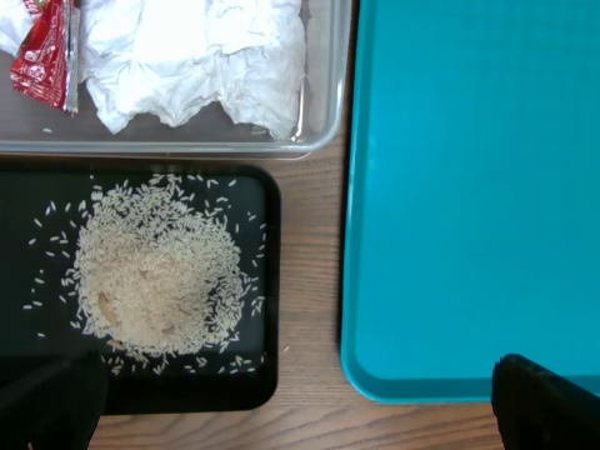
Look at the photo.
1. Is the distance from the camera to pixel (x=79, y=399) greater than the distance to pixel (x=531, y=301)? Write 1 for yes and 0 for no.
0
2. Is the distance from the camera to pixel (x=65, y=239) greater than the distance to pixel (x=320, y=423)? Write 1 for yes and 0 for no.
0
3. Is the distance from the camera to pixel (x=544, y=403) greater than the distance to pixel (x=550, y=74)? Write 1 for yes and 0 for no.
0
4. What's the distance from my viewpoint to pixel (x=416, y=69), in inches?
12.7
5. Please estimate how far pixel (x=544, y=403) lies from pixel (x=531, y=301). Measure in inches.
13.1
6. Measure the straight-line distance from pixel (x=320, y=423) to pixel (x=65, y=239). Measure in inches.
10.4
